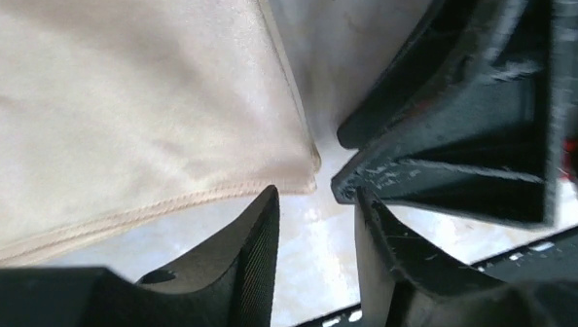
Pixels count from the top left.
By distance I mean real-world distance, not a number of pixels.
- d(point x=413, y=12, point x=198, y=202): 13.1 centimetres
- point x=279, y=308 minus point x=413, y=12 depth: 8.1 centimetres
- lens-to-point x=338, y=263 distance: 24.1 centimetres
